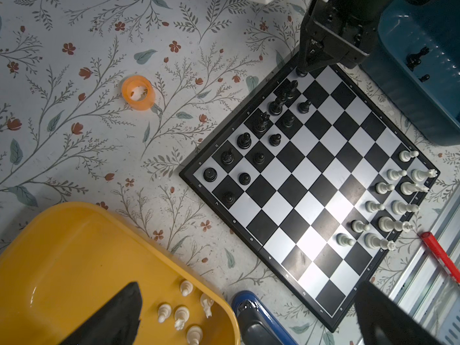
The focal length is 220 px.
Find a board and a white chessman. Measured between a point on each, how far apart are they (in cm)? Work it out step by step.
Board: at (307, 192), depth ≈ 30.8 cm
White chessman: at (420, 176), depth ≈ 32.8 cm
Offset across the image ≈ 17.6 cm
Depth offset = 32.8 − 30.8 = 2.0 cm
Straight-line distance = √(offset across the image² + depth offset²) = √(17.6² + 2.0²) = 17.7 cm
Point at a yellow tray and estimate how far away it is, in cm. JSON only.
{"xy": [77, 254], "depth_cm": 26.9}
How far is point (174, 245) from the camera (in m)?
0.29
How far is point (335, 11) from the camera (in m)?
0.20
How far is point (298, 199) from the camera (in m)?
0.30
